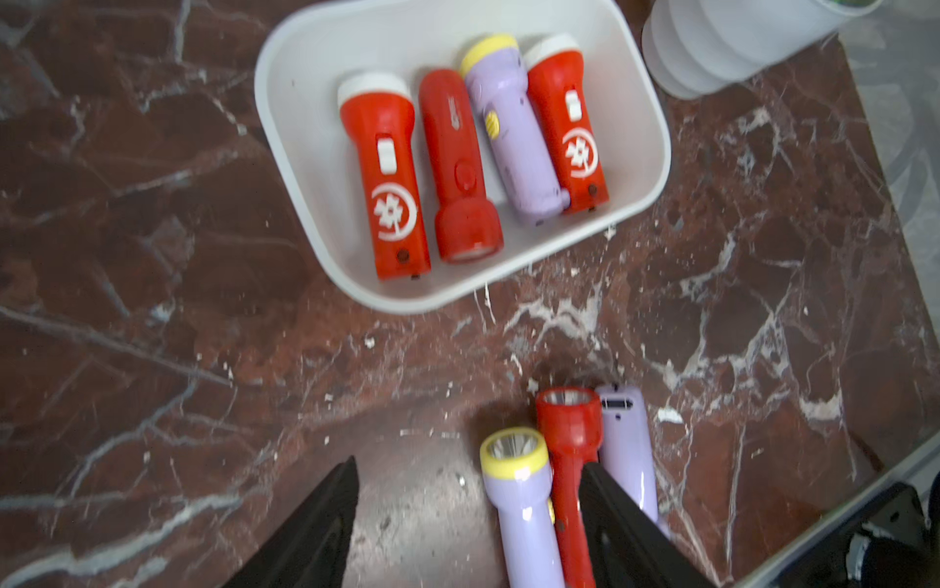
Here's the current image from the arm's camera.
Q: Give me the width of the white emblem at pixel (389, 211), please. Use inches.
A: 1.0in
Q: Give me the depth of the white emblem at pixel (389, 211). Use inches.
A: 8.1in
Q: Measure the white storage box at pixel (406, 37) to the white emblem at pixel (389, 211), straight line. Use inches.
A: 4.2in
